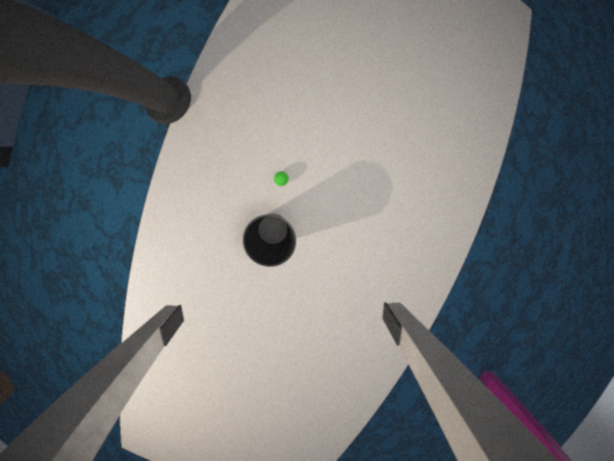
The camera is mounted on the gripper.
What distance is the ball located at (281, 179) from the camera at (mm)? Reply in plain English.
The estimated depth of the ball located at (281, 179) from the camera is 471 mm.

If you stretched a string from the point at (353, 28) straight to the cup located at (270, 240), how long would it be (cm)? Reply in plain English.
Between the point at (353, 28) and the cup located at (270, 240), the distance is 44 cm.

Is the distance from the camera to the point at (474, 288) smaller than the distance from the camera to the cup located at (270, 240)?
No

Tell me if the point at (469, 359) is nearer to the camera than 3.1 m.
Yes

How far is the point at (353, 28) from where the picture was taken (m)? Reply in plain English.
The point at (353, 28) appears at a camera distance of 0.44 m.

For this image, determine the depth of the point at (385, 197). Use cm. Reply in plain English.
The distance between the lens and the point at (385, 197) is 51 cm.

